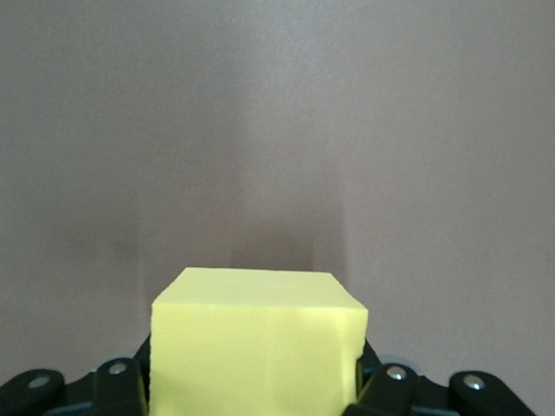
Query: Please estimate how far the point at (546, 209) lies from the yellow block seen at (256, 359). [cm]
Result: Close to 17.8 centimetres.
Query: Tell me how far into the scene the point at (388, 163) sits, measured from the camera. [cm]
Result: Maybe 19.8 centimetres.
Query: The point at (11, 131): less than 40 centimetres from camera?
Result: yes
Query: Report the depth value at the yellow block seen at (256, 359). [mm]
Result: I'd estimate 110 millimetres.
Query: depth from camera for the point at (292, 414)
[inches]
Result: I'd say 4.4 inches.
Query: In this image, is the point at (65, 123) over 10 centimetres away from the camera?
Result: yes
